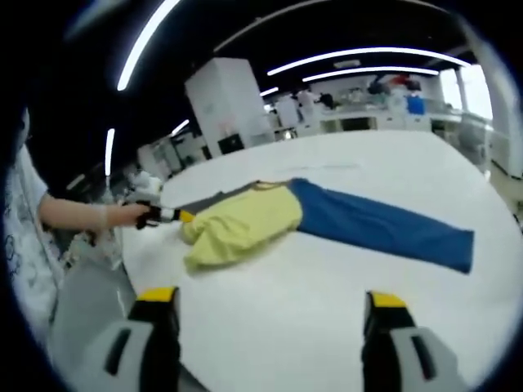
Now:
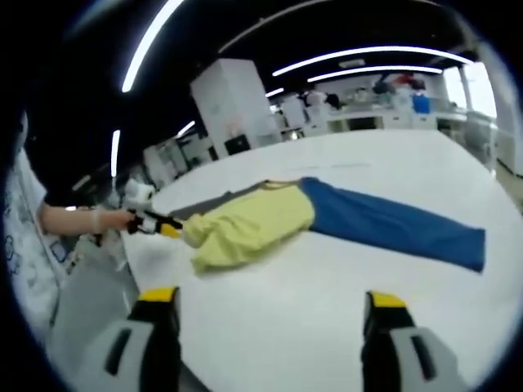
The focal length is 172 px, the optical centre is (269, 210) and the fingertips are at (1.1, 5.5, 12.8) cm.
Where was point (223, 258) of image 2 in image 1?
[214, 257]
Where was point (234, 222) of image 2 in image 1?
[225, 222]
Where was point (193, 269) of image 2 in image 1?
[185, 268]
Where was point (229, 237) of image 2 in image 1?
[219, 236]
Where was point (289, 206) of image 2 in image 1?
[278, 206]
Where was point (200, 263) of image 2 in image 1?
[192, 261]
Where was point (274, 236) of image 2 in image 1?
[263, 236]
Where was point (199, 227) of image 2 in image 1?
[193, 225]
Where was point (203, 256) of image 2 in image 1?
[195, 254]
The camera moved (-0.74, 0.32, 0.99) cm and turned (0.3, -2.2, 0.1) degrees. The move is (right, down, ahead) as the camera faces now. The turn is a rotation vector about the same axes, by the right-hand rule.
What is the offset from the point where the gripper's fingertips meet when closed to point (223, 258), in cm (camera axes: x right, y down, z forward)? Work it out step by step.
In image 1: (214, 257)
Lens distortion: small
With the camera's turn undone = (214, 257) rotated by (-0.3, 2.2, -0.1) degrees = (221, 258)
Disparity in x = 221 - 223 = -2 px, too small to triangulate
Depth ≈ 26.8 cm
Right of the camera ≈ -7.5 cm
Down from the camera ≈ 7.9 cm
Offset = (right, down, depth) - fingertips = (-7.5, 7.9, 26.8) - (1.1, 5.5, 12.8) = (-8.6, 2.4, 14.0) cm
Between the fingers? no
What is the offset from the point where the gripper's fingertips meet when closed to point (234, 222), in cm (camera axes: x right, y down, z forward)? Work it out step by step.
In image 1: (225, 222)
Lens distortion: small
With the camera's turn undone = (225, 222) rotated by (-0.3, 2.2, -0.1) degrees = (232, 223)
Disparity in x = 232 - 234 = -2 px, too small to triangulate
Depth ≈ 32.5 cm
Right of the camera = (x - centre x) * depth / focal length = (234 - 269) * 32.5 / 172 = -6.6 cm
Down from the camera = (y - centre y) * depth / focal length = (222 - 210) * 32.5 / 172 = 2.3 cm
Offset = (right, down, depth) - fingertips = (-6.6, 2.3, 32.5) - (1.1, 5.5, 12.8) = (-7.7, -3.2, 19.7) cm
Between the fingers? no
